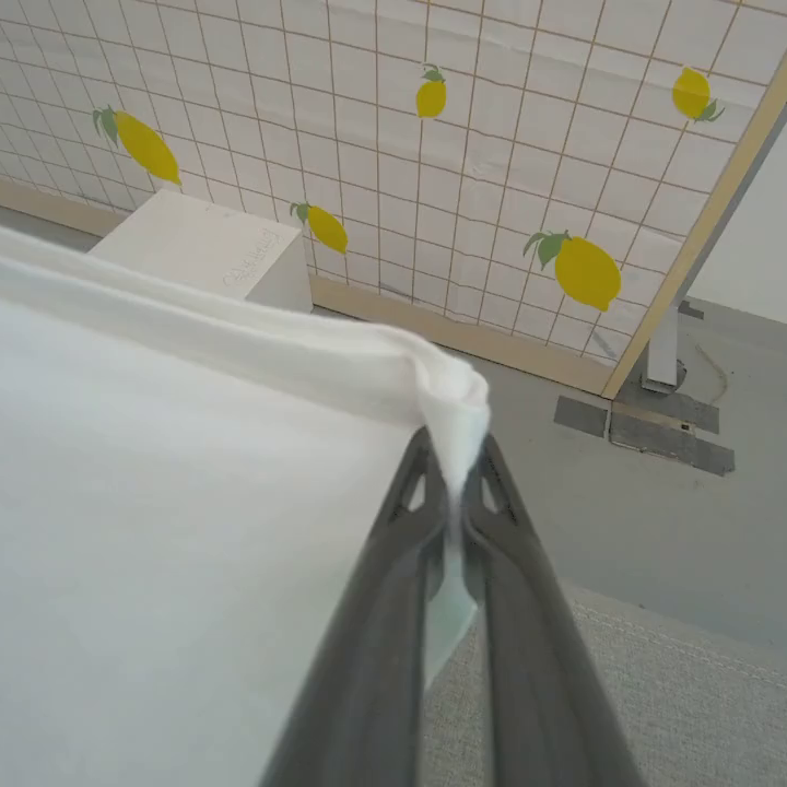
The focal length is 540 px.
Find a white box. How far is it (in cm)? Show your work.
Position in the image: (187, 242)
Edges: (123, 222), (307, 277)
Apparent size = √((307 - 123)² + (277 - 222)²) = 192 px
Physical size ≈ 25.2 cm
Depth = focal length × physical size / apparent size = 540 × 25.2 / 192 = 70.9 cm
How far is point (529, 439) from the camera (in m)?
0.735
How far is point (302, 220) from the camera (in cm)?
71.7
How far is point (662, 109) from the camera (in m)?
0.474
